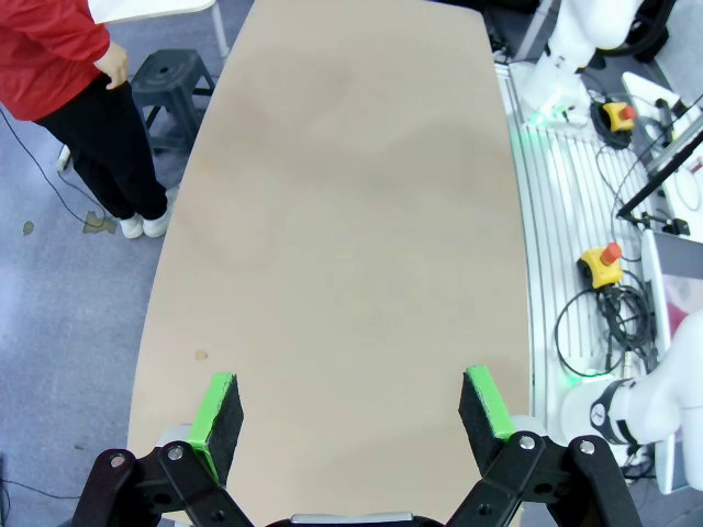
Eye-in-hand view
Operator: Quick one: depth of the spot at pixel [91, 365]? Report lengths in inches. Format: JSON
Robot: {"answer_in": 53.5}
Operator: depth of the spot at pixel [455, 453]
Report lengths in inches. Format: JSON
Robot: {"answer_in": 20.4}
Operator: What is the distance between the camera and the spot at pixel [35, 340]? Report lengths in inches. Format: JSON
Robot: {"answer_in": 53.8}
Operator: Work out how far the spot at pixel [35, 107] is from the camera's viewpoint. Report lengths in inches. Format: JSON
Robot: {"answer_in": 27.9}
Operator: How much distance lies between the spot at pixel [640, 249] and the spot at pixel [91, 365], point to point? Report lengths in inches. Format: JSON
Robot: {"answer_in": 75.5}
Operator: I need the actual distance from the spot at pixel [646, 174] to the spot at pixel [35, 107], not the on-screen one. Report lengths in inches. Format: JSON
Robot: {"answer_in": 65.4}
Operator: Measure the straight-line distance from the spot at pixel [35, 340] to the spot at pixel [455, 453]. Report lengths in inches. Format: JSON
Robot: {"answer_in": 69.6}
